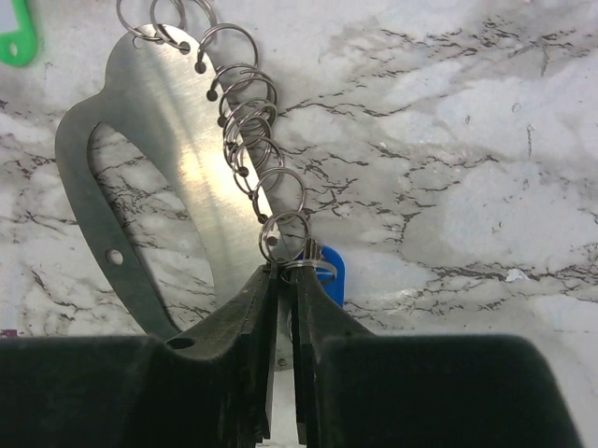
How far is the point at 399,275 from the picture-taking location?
0.159m

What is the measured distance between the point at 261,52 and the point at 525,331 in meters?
0.165

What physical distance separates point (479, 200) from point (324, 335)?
0.105 metres

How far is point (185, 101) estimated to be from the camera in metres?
0.142

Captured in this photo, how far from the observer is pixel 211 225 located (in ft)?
0.509

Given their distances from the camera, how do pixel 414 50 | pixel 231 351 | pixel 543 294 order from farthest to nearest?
pixel 543 294 > pixel 414 50 > pixel 231 351

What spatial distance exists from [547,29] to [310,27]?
8.8 cm

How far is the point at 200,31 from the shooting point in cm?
13.9

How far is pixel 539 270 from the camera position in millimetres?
156

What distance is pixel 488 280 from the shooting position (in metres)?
0.158

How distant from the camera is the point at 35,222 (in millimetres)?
161

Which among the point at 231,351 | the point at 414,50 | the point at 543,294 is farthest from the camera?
the point at 543,294

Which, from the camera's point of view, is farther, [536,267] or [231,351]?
[536,267]

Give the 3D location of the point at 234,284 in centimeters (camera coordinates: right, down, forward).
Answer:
(-3.0, 2.5, 16.1)

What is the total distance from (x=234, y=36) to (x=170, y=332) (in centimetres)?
13.1

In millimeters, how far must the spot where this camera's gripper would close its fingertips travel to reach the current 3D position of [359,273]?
33

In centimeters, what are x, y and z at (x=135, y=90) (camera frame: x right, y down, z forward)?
(-6.6, -5.4, 14.3)

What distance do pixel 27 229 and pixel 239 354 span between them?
0.480ft

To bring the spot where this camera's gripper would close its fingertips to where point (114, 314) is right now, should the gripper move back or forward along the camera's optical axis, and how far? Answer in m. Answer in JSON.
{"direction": "forward", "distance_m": 0.020}

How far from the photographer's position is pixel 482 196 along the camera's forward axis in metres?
0.150

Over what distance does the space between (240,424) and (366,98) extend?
0.395 ft

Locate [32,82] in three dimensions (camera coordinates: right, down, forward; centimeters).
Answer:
(-10.9, -5.8, 14.7)

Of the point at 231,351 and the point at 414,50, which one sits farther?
the point at 414,50

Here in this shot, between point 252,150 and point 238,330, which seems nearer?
point 238,330

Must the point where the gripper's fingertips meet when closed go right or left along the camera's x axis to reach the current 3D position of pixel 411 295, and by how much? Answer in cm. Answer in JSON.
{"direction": "right", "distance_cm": 5.4}

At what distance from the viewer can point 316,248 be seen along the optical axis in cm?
15.5

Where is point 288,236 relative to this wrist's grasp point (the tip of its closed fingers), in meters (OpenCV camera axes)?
(0.000, -0.015, 0.008)
